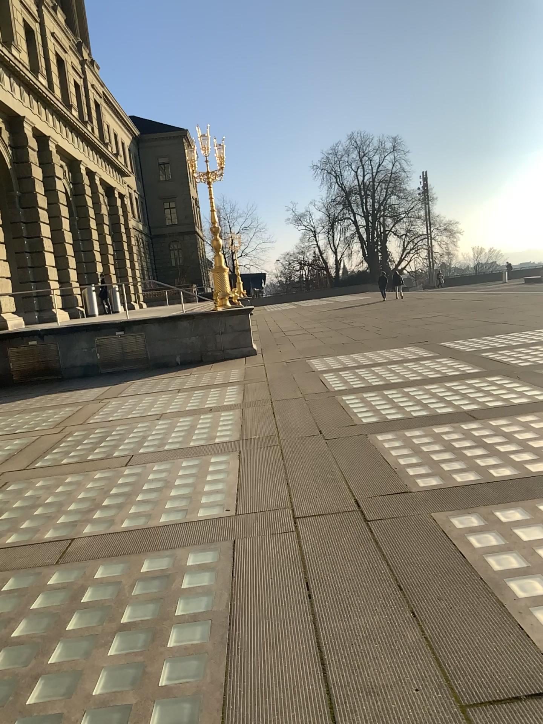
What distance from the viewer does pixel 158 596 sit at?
10.3ft

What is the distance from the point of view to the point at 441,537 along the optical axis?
3.39 metres

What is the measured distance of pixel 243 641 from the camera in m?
2.63

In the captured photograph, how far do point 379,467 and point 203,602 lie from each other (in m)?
2.09

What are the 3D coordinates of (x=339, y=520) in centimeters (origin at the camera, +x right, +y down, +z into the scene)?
(44, 105, 380)

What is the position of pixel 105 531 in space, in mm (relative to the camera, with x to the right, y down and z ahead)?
(-1108, 1188, 4020)

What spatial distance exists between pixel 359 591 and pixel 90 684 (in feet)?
4.20

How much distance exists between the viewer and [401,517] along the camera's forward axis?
3.73m

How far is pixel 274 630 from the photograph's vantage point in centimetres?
268

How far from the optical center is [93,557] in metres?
3.62

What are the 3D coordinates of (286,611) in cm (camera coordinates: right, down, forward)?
(7, 121, 283)

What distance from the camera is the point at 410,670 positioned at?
2316mm

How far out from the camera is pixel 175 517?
13.8 ft

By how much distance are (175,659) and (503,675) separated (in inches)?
52.2

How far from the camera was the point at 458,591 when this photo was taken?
2814mm
